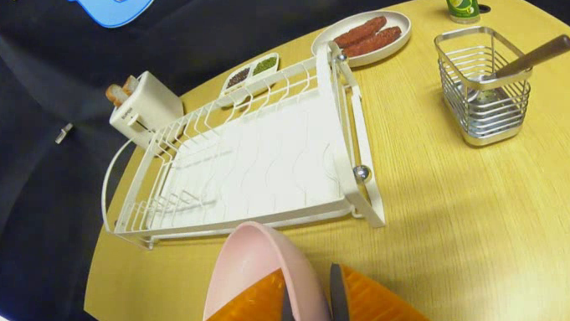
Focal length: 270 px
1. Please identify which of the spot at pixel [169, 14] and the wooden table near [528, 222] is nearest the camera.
The wooden table near [528, 222].
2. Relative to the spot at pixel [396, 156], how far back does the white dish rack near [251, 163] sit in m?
Approx. 0.118 m.
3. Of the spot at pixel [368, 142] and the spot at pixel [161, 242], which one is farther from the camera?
The spot at pixel [161, 242].
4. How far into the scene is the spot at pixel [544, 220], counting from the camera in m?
Approx. 0.156 m.
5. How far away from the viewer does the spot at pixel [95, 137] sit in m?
Approx. 0.901 m.
